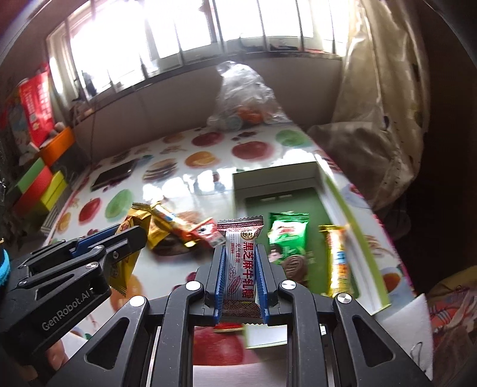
From this photo, how wide is the green chocolate wafer pack at pixel <287, 234>? Report lengths in metres. Answer in JSON.
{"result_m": 0.048}
Find the depth of the green chocolate wafer pack at pixel <287, 234>. Report lengths in metres. Answer in JSON.
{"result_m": 0.219}
